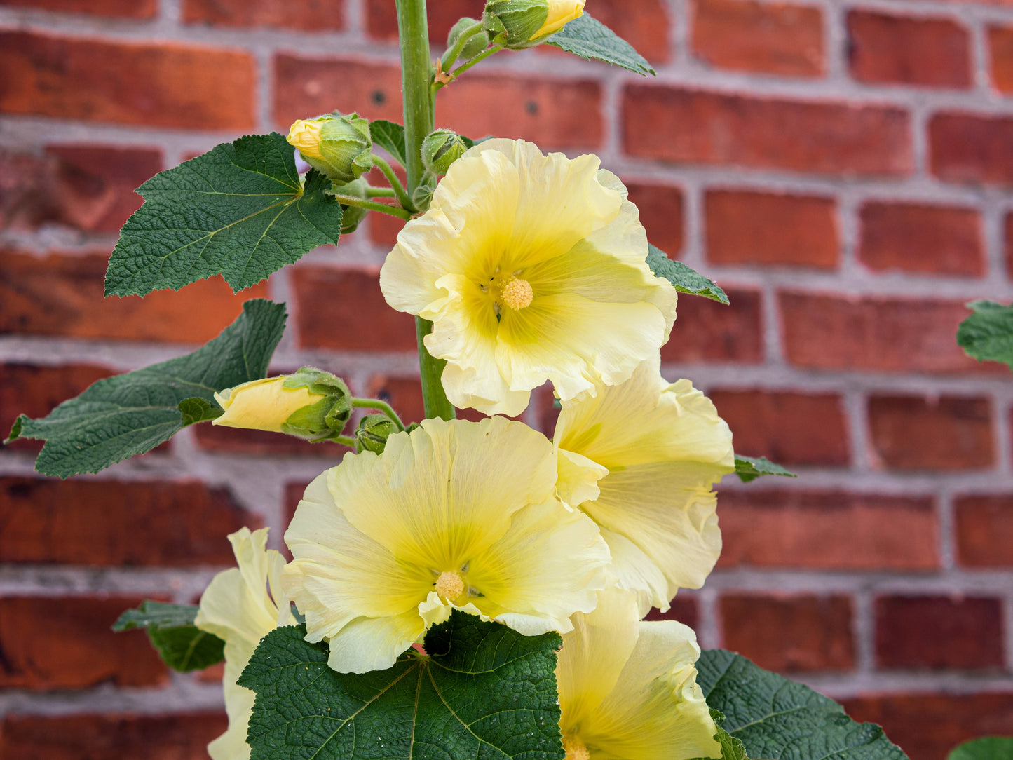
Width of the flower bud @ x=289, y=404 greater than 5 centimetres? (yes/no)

No

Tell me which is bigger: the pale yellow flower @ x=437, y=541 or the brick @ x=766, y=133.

brick

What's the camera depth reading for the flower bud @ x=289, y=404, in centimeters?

51.6

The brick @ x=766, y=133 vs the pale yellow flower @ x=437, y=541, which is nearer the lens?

pale yellow flower

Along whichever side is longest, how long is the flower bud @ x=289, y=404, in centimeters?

4.9

